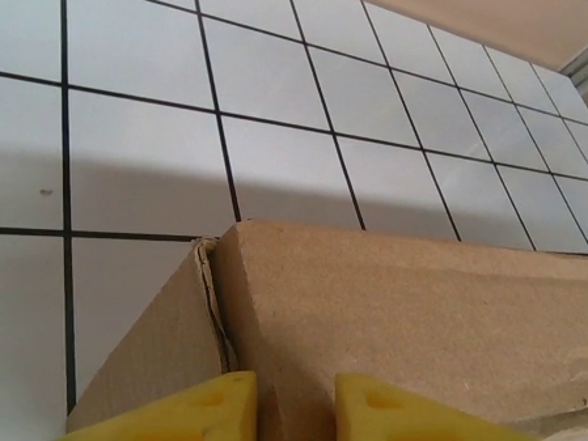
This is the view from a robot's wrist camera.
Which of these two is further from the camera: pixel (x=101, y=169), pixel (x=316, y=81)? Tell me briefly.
I'd go with pixel (x=316, y=81).
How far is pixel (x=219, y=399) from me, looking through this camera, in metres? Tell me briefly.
Approximately 0.082 m.
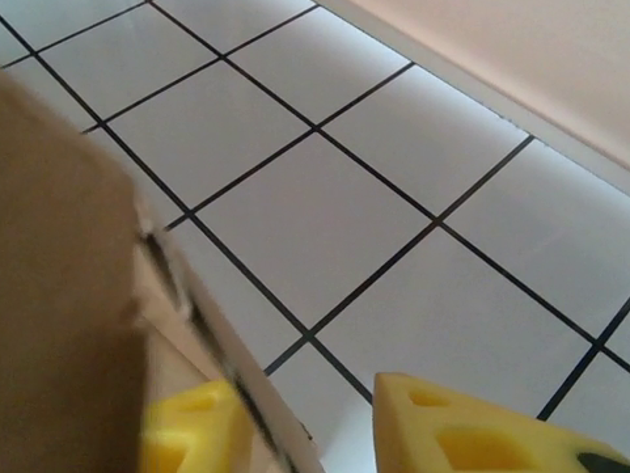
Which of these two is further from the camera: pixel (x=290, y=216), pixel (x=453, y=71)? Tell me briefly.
I'd go with pixel (x=453, y=71).
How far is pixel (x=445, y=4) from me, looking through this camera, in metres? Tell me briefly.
Approximately 0.368 m.
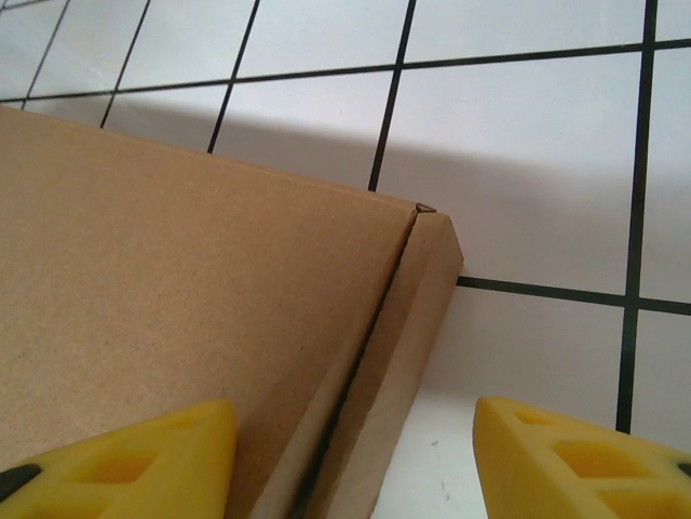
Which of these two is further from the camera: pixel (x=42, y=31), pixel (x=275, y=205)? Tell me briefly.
I'd go with pixel (x=42, y=31).
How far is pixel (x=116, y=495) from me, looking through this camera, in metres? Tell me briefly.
Approximately 0.058 m.
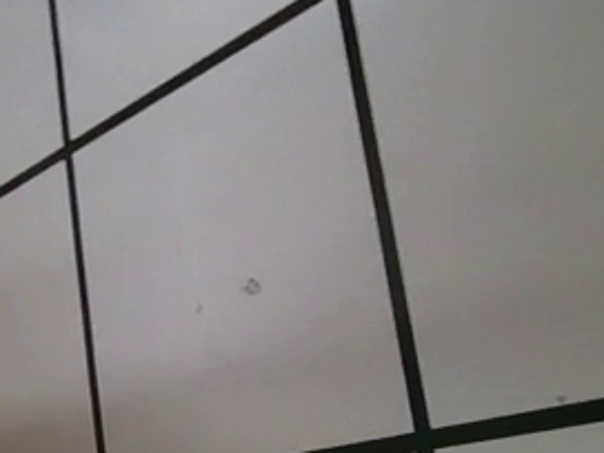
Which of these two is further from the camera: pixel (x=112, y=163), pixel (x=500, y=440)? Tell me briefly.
I'd go with pixel (x=112, y=163).
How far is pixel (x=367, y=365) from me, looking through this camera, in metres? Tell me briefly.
Approximately 0.181 m.
